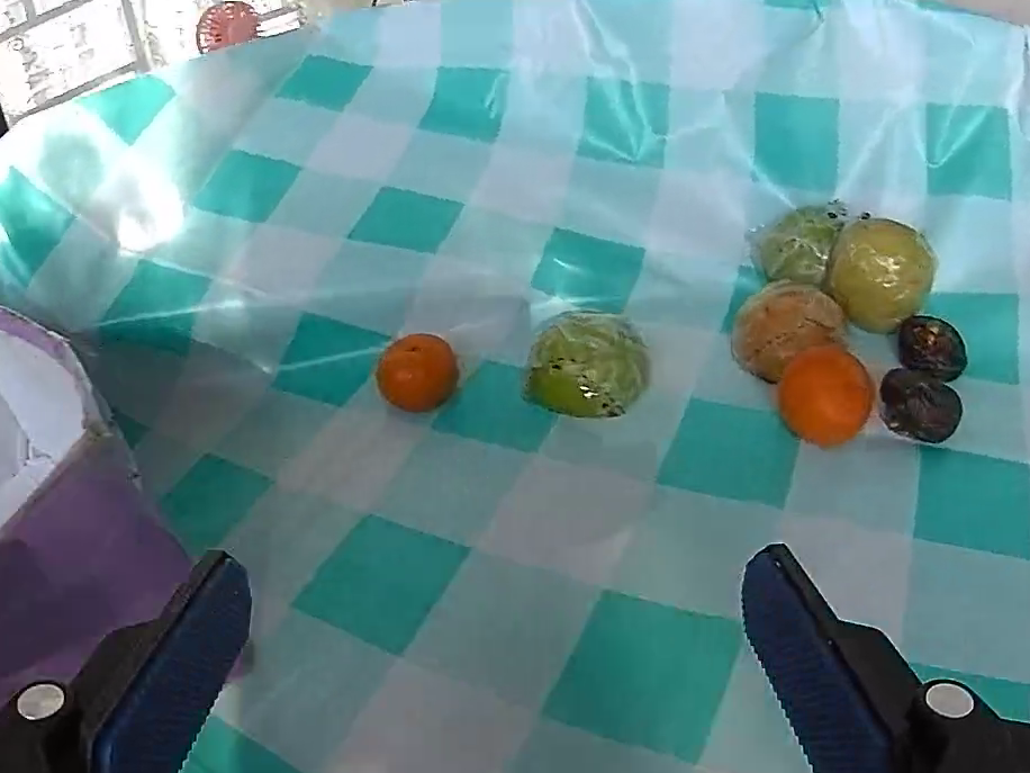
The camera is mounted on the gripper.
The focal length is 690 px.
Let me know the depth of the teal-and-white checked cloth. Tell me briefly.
9.1 in.
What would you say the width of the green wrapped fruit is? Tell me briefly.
About 2.3 in, judging by the image.
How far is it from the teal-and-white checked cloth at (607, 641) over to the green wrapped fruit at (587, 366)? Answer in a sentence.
It's about 5.1 in.
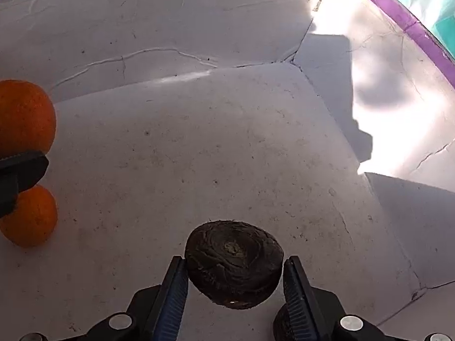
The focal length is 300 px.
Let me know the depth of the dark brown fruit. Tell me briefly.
4.2 in.
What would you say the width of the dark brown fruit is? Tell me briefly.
About 1.5 in, judging by the image.
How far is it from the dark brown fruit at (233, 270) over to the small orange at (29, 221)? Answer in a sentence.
It's about 4.6 in.
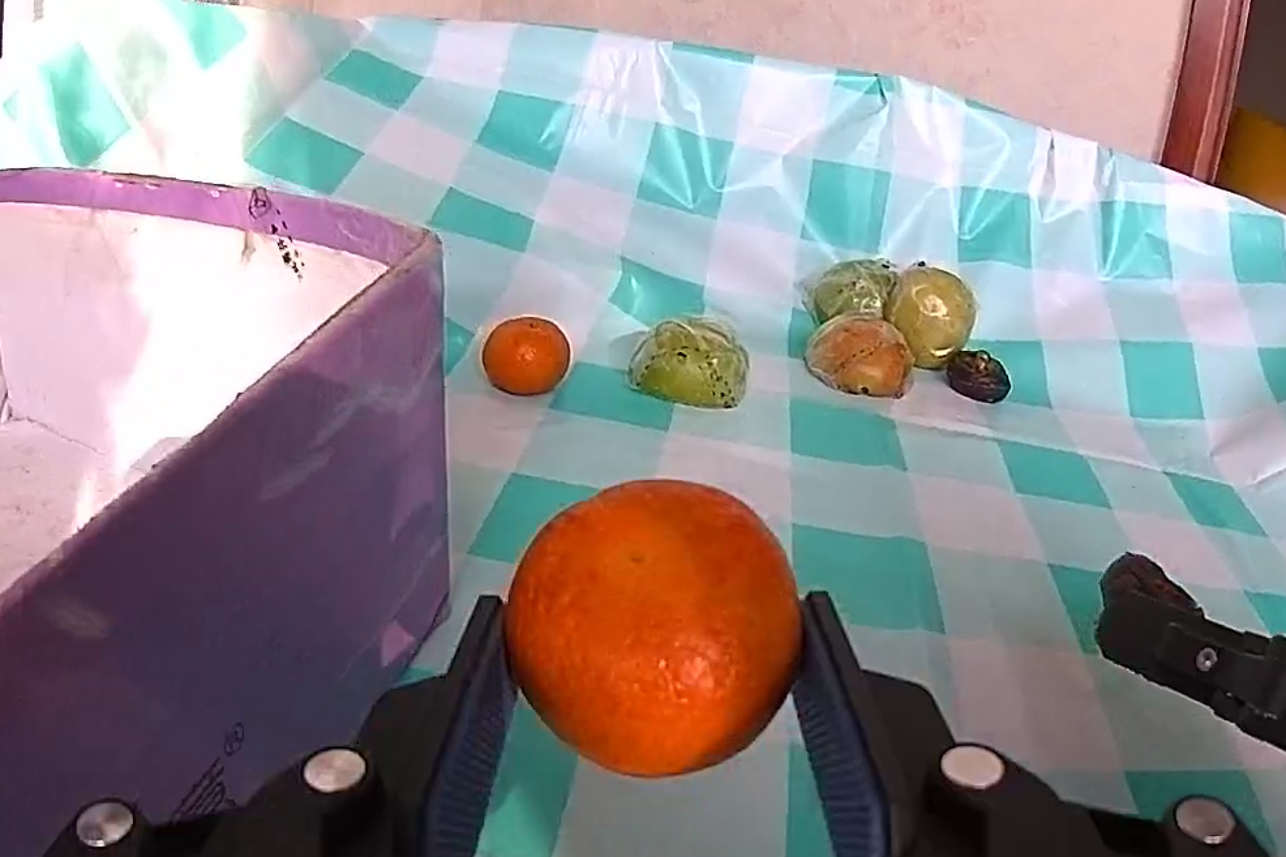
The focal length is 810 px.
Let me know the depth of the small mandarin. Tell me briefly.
14.4 in.
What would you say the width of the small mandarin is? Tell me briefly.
About 1.7 in, judging by the image.
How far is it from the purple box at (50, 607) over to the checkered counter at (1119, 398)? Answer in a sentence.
It's about 20.6 in.
